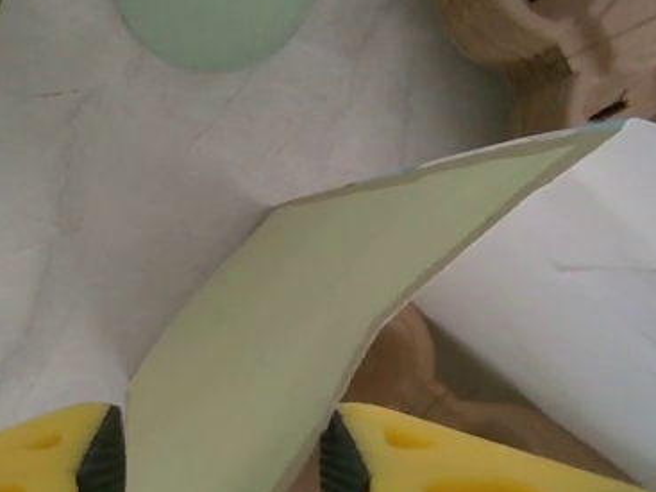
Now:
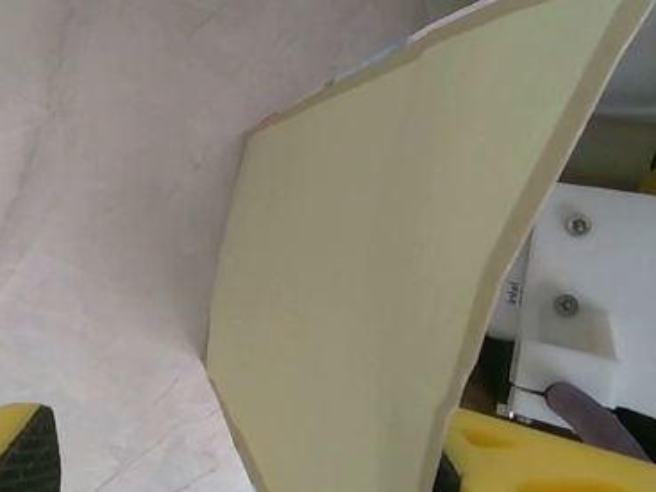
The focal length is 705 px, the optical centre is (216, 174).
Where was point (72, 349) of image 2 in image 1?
hidden
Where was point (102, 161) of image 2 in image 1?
[113, 274]
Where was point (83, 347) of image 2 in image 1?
hidden
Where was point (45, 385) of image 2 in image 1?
out of view
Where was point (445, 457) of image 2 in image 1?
on the gripper
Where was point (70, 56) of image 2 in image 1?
[77, 176]
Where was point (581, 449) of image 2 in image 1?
on the gripper
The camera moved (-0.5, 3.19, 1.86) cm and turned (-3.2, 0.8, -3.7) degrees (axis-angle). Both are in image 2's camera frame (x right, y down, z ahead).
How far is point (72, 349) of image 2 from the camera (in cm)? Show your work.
In image 1: hidden, so can't triangulate
Estimated depth ≈ 32.1 cm
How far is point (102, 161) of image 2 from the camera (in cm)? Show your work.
In image 1: (113, 274)
Lens distortion: small
With the camera's turn undone = (113, 274) rotated by (3.2, -0.8, 3.7) degrees = (99, 227)
Disparity in y = 227 - 161 = 66 px
Pixels from centre = 227 - 174 = 53 px
Depth = (focal length × move down - pixels from centre × move ahead) / disparity = (705 × 3.19 - 53 × 1.86) / 66 = (2248.95 - 98.58) / 66 = 2150.37 / 66 = 32.6 cm
